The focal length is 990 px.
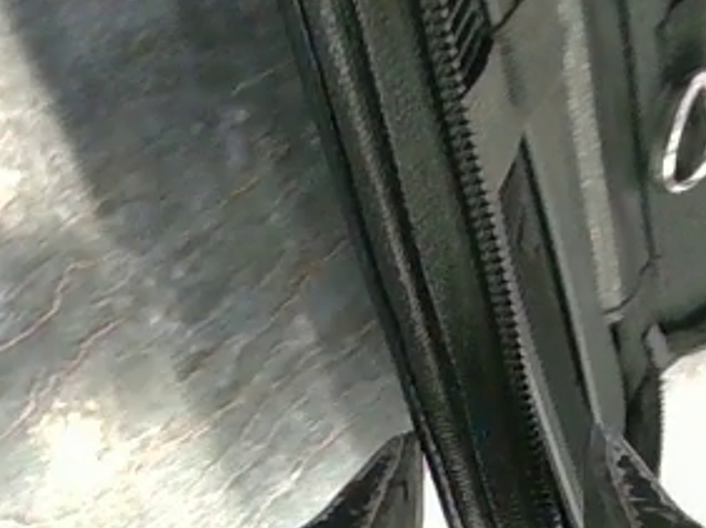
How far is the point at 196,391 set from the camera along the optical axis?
0.579 feet

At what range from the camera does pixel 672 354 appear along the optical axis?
25.6 centimetres

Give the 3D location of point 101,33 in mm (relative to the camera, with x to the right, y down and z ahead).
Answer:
(-36, -34, 154)

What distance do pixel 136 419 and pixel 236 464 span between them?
23 millimetres

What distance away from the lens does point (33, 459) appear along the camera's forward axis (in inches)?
6.34

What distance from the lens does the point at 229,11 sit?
0.166 m

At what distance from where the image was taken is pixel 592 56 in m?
0.212

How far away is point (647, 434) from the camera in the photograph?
0.243 meters

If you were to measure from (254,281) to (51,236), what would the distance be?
37 mm

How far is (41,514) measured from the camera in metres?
0.163

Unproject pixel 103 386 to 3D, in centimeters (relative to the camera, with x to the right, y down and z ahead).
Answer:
(-3.9, 2.0, 16.6)

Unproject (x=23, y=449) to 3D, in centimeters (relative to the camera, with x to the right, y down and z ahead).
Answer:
(-5.0, 2.9, 15.9)

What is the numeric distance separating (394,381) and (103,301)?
6.6cm

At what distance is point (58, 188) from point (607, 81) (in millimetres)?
121

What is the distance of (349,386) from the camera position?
19.8 centimetres

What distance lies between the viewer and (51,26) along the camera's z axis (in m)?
0.150

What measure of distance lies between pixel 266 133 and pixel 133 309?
0.037 meters
